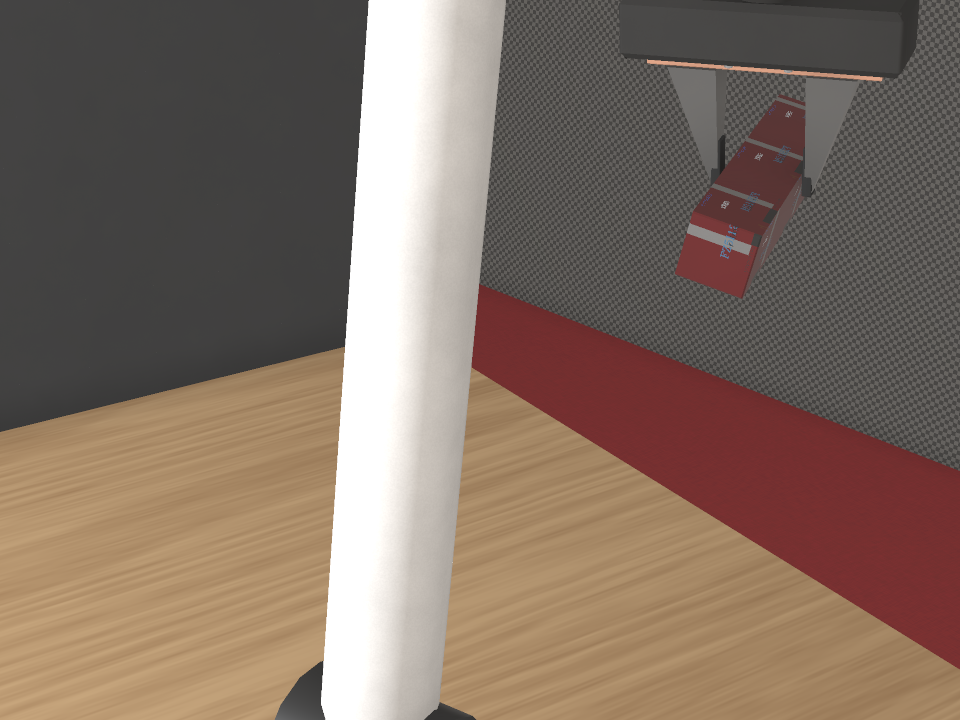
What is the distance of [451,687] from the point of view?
102.0 cm

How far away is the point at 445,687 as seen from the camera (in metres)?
1.02

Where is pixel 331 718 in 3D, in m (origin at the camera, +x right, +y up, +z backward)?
(-0.066, -0.160, -0.785)

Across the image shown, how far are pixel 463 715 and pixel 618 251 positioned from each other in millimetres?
2826

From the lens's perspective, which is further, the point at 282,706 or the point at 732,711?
the point at 732,711

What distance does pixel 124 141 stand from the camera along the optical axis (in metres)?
1.26

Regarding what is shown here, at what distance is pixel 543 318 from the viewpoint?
3725 mm

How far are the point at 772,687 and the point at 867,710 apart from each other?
0.06 m

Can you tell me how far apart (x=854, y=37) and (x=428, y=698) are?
429 mm

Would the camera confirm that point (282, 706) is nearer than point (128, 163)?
Yes

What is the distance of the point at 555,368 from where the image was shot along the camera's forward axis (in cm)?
349.7

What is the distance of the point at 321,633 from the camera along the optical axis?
1.06 meters

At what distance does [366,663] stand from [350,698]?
0.02 metres

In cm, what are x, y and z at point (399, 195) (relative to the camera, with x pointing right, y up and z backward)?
(-3.2, 6.5, -69.3)

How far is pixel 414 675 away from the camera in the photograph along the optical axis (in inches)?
30.35

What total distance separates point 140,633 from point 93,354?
0.32 metres

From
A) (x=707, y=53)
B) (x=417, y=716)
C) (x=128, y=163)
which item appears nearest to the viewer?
(x=417, y=716)

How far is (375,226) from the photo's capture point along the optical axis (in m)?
0.70

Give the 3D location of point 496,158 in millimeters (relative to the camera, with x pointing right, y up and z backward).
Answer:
(35, 429, -3741)

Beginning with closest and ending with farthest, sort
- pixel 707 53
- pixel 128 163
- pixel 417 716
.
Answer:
pixel 417 716 → pixel 707 53 → pixel 128 163

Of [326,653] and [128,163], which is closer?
[326,653]

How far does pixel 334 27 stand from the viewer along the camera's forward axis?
133.0cm

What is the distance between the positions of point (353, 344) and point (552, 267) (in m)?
3.01
